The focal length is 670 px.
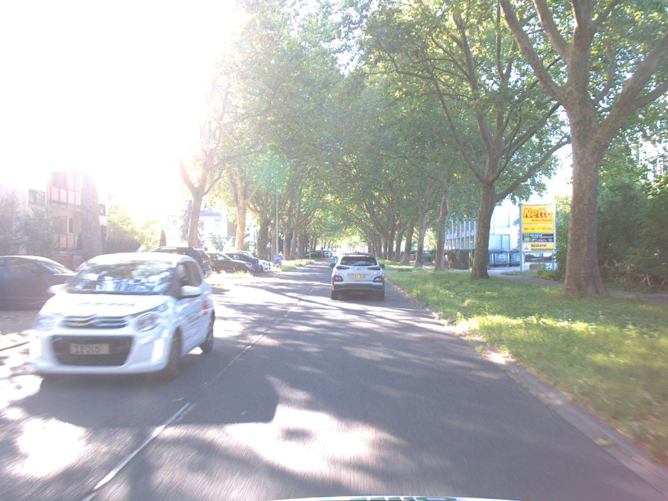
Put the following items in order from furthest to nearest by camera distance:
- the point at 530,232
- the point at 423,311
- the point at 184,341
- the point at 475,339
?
the point at 530,232
the point at 423,311
the point at 475,339
the point at 184,341

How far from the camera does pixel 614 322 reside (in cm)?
1237

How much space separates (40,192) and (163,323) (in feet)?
113

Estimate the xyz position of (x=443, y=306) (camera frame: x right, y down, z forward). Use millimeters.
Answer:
(2941, 1436, 18049)

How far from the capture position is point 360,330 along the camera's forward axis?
13.4 metres

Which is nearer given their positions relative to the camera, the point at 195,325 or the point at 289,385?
the point at 289,385

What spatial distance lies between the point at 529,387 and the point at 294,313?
9.83 metres

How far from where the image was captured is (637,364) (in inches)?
309

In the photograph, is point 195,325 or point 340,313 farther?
point 340,313

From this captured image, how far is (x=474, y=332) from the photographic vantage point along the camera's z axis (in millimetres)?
12831

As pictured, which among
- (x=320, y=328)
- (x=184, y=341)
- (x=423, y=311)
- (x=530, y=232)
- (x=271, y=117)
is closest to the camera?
(x=184, y=341)

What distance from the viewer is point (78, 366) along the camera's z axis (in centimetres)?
821

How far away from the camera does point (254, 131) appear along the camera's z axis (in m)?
37.5

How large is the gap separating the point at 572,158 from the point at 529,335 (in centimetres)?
944

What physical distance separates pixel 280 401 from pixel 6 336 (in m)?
7.66

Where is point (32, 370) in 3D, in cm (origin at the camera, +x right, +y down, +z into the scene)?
(-391, 149, 897)

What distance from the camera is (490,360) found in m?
9.85

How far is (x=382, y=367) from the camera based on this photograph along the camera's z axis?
902 cm

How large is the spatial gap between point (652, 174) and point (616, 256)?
7.47m

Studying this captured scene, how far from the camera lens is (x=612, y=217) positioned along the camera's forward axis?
31.3 meters

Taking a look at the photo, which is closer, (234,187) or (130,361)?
(130,361)

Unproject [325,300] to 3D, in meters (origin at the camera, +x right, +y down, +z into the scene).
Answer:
(-0.29, 1.58, 22.24)

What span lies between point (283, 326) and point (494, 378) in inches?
261
